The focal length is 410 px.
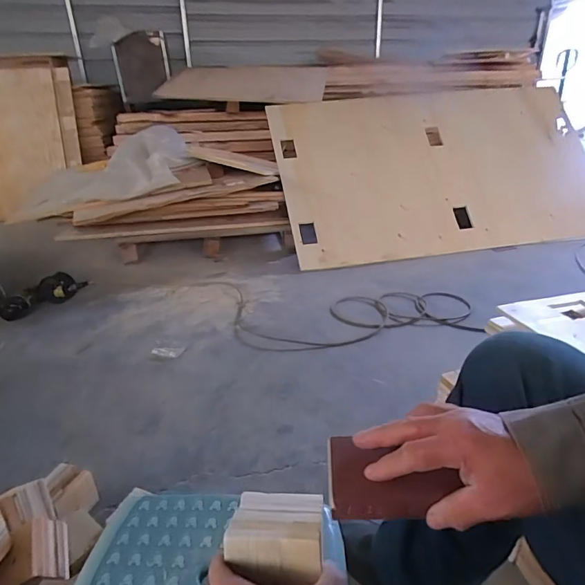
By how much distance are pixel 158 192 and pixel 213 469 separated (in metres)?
1.474

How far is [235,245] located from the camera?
94.72 inches

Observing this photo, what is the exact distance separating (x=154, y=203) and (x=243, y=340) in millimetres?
965

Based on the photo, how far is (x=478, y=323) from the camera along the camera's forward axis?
1.612 meters

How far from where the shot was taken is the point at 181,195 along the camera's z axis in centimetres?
208.5

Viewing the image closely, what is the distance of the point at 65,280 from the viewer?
1.902 meters

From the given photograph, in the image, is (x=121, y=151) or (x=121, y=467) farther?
(x=121, y=151)

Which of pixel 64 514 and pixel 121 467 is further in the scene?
pixel 121 467

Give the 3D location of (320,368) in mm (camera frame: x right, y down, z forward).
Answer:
(93, 253, 1364)

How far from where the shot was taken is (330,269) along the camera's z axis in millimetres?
2193

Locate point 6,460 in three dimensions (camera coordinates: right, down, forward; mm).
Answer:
(-736, 433, 1062)

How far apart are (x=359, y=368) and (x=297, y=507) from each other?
0.945 metres

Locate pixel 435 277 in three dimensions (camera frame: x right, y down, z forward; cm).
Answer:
(69.9, -7.2, 201.2)

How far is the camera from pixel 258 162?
8.638ft

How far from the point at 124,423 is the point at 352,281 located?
4.095 ft

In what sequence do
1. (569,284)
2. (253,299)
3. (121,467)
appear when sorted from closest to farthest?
(121,467) < (253,299) < (569,284)

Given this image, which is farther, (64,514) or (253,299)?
(253,299)

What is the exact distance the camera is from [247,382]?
1.295m

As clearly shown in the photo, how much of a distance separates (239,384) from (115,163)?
1329 millimetres

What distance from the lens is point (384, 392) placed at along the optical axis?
4.127ft

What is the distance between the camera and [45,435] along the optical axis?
111.8 cm

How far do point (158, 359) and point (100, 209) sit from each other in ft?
3.316

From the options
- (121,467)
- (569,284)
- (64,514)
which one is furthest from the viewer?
(569,284)
